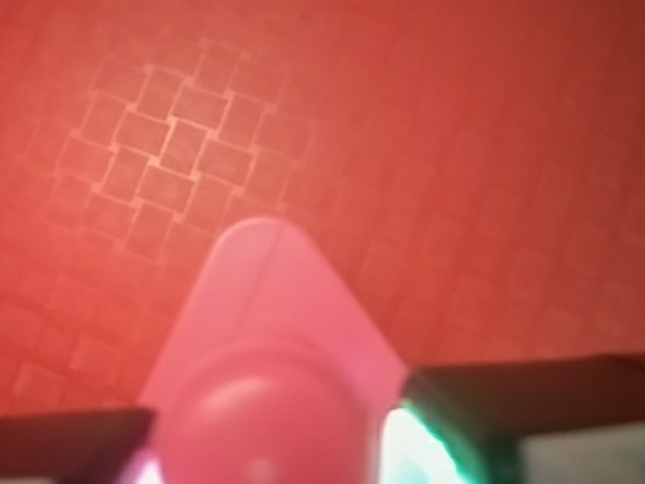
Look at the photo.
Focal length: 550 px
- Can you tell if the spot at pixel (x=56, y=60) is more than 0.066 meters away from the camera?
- yes
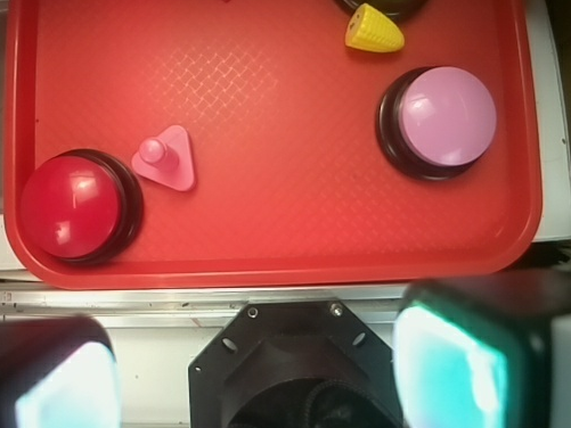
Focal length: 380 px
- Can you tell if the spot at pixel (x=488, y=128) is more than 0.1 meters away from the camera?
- yes
